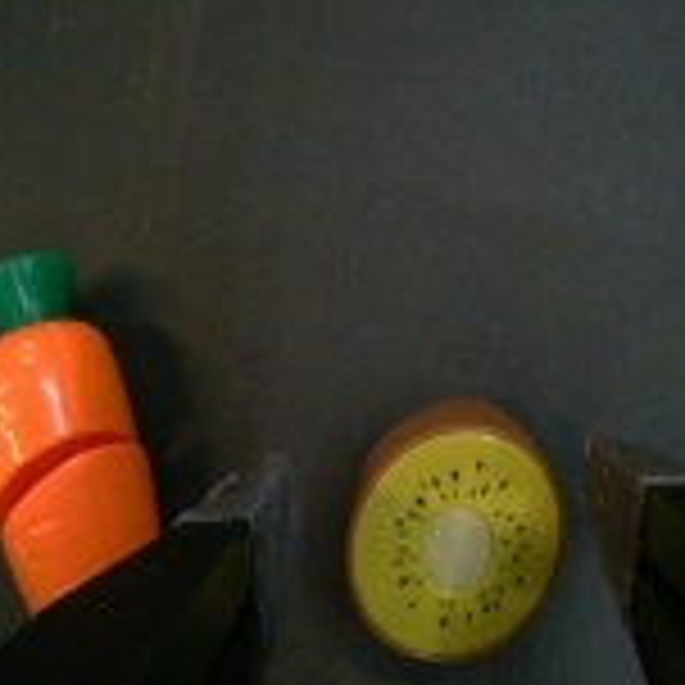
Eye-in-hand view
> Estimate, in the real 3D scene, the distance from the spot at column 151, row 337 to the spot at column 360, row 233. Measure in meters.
0.054 meters.
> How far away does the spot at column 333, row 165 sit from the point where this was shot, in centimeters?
17.5 centimeters.
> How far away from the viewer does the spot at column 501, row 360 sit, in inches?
6.6 inches.
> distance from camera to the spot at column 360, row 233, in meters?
0.174 meters.
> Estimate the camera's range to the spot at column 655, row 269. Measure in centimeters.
16.7 centimeters.
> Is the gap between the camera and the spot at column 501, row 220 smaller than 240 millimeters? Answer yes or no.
Yes.
